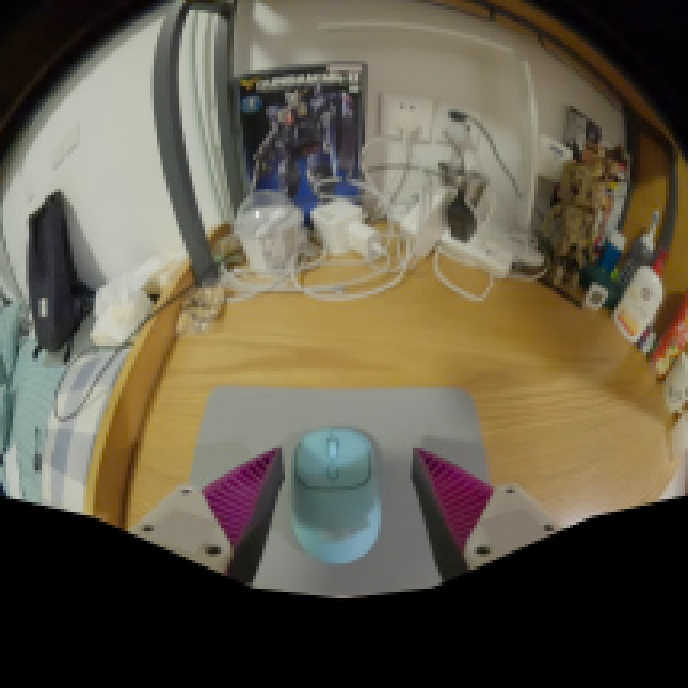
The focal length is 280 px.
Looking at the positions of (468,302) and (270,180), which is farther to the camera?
(270,180)

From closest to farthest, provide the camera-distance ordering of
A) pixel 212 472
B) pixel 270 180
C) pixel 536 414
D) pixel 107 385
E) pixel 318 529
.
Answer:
pixel 318 529 → pixel 212 472 → pixel 536 414 → pixel 107 385 → pixel 270 180

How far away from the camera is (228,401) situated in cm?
25.7

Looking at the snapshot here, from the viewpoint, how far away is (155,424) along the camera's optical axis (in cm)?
23.8

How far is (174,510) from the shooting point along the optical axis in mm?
77

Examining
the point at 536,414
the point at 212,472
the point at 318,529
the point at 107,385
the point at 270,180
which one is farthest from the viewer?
the point at 270,180

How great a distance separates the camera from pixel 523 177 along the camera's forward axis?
35.2cm

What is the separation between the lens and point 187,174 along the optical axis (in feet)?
0.804

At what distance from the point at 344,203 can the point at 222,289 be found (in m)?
0.226

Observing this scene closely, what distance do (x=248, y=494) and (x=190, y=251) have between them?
1.094ft

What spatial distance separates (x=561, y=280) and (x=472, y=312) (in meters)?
0.244

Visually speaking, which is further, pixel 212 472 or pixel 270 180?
pixel 270 180

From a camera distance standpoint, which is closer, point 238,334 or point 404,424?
point 404,424

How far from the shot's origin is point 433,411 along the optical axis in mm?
248

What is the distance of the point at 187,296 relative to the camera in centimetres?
33.1

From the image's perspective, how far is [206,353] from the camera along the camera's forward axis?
0.296 metres

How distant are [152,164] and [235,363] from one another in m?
0.508

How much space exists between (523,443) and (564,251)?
0.360 metres

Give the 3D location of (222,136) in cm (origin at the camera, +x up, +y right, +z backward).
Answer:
(34.4, -20.1, -33.0)

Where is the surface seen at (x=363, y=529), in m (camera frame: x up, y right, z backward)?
(-0.127, 0.013, -0.160)

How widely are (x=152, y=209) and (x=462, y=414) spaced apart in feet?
2.340

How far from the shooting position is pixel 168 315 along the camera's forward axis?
0.985 ft

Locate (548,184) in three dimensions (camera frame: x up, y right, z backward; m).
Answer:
(0.329, 0.422, -0.378)
